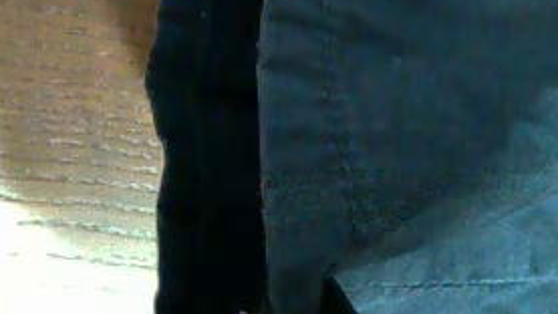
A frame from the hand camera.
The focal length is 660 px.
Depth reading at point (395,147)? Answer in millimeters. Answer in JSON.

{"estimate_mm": 178}

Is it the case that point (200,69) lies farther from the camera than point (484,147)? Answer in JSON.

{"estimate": false}

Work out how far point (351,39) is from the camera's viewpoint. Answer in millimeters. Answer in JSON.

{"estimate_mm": 173}

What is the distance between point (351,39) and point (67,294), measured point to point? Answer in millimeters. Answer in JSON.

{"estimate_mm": 99}

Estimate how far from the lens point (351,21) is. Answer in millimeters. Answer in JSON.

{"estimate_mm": 173}

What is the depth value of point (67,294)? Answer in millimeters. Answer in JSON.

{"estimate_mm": 174}

